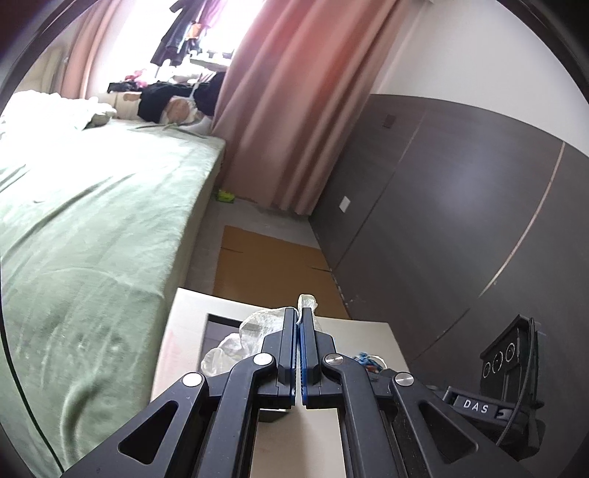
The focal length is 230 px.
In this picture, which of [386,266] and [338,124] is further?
[338,124]

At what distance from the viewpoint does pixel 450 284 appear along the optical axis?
0.636 m

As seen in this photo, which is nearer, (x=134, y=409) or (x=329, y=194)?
(x=134, y=409)

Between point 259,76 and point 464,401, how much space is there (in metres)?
1.622

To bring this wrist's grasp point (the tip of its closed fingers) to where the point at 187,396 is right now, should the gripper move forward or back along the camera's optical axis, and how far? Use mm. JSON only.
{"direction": "back", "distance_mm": 75}

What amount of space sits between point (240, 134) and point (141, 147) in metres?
0.761

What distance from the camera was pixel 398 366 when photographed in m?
0.373

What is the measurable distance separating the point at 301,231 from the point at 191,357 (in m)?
1.453

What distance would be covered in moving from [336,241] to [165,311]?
3.874 ft

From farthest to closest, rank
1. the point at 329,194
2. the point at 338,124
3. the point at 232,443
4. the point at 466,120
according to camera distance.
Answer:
the point at 329,194 > the point at 338,124 > the point at 466,120 > the point at 232,443

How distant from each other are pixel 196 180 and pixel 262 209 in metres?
1.021

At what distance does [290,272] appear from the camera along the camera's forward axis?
1.227m

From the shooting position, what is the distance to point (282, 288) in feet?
3.617

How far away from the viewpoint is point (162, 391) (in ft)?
0.638

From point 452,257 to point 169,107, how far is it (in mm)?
1815

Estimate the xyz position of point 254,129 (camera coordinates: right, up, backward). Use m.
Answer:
(-0.271, 0.825, -1.300)

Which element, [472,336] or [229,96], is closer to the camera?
[472,336]

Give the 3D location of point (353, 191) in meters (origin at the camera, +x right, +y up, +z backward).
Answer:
(0.350, 0.391, -1.322)

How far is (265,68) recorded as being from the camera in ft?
3.474

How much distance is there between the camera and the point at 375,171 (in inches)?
45.39

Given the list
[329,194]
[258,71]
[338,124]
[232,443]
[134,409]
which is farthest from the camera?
[329,194]

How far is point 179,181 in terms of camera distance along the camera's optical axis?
62.5 cm

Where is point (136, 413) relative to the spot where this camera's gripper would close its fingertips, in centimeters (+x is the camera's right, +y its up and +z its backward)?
(-17.8, -14.2, -2.6)

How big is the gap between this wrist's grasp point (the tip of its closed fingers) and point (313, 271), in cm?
119.3

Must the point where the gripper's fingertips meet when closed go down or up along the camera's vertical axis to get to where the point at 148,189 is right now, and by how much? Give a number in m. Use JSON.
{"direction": "up", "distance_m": 0.220}

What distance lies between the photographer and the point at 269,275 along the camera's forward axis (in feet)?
3.743

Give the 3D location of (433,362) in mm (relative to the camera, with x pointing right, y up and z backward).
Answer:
(469, -367, -609)
